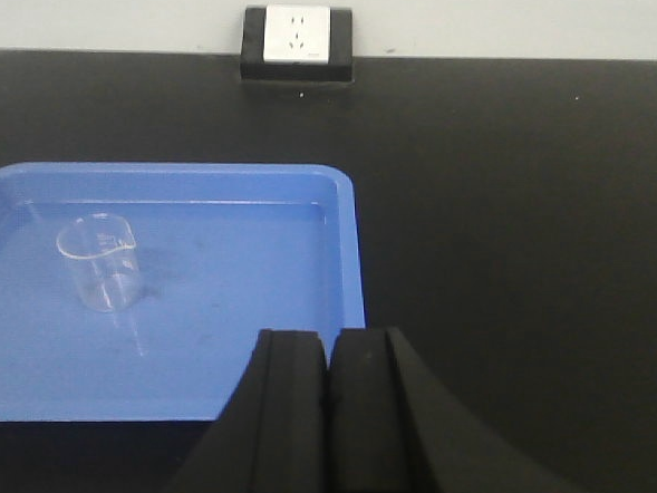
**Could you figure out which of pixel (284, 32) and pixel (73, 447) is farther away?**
pixel (284, 32)

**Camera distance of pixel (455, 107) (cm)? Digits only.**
68.0

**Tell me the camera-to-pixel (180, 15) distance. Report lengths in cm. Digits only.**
76.6

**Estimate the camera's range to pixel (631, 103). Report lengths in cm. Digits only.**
69.3

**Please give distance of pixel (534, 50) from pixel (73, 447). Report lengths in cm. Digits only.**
75.1

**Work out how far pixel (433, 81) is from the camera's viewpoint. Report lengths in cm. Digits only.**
73.2

